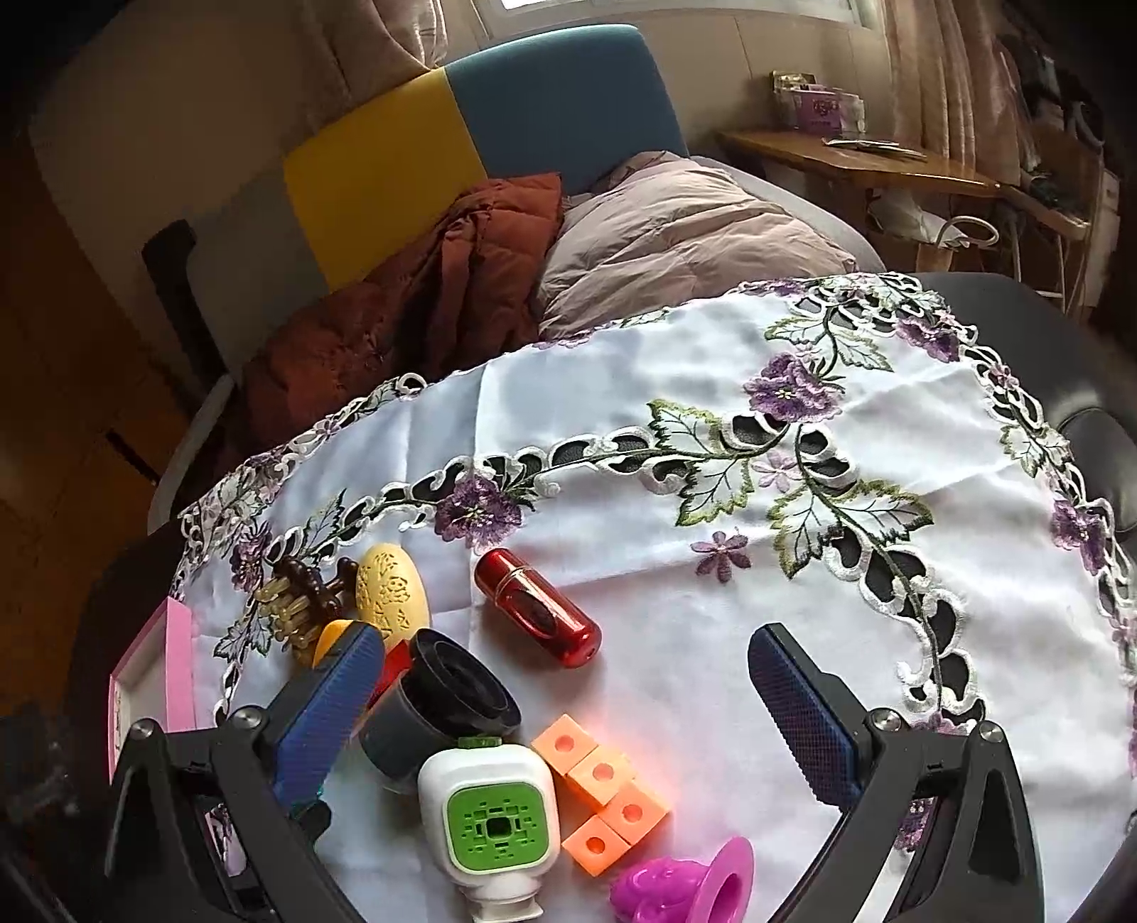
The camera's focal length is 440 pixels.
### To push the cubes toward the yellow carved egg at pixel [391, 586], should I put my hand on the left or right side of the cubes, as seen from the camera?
Right.

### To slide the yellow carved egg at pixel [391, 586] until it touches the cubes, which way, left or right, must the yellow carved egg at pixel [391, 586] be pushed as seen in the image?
Right.

